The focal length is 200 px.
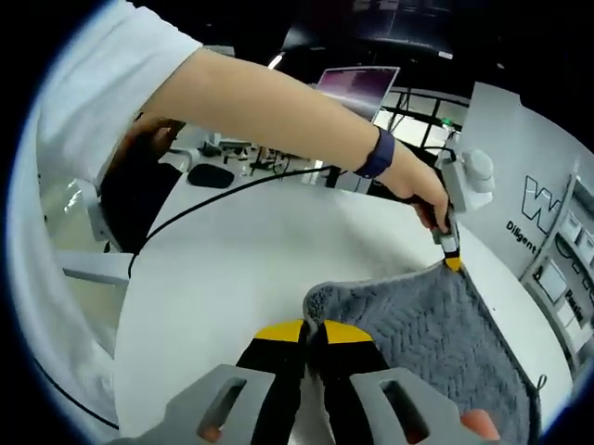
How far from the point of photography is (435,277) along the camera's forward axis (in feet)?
0.77

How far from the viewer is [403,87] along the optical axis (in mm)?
3127

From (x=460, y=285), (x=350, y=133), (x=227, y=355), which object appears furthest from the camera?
(x=460, y=285)

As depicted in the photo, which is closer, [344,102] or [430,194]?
[430,194]

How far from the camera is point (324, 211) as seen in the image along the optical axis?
0.39 meters

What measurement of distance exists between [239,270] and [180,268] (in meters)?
0.07

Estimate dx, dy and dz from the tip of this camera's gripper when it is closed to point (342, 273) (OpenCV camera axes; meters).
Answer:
(0.032, 0.000, 0.122)

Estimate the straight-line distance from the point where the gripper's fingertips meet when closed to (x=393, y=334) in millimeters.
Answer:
100

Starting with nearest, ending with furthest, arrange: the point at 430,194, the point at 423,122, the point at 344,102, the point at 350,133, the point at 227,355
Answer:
the point at 227,355, the point at 350,133, the point at 430,194, the point at 344,102, the point at 423,122

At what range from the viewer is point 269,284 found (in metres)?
0.20

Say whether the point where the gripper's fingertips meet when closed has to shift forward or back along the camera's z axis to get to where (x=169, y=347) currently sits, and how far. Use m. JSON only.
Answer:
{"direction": "back", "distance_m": 0.023}

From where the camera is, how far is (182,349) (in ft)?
0.36

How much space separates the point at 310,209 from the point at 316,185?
0.15 metres

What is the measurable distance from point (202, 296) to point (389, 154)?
229 mm

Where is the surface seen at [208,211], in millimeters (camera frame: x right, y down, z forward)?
(-153, -30, 271)

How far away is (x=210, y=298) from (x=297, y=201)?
0.893 feet

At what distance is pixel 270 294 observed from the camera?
0.621 ft

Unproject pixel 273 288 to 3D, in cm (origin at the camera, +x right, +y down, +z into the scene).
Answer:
(-3.7, 5.9, 19.7)

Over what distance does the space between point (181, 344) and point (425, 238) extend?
533 millimetres

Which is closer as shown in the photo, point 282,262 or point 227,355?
point 227,355

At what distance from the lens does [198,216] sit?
25.4 cm

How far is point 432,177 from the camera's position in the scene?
0.638ft

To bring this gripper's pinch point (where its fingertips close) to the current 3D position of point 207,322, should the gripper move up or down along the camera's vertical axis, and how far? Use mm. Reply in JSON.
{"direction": "down", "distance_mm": 22}

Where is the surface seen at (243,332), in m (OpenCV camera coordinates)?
(-0.055, 0.085, 0.144)

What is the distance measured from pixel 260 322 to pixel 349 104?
1.760ft

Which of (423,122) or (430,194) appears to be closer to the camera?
(430,194)

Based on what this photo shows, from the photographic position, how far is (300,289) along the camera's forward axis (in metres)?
0.21
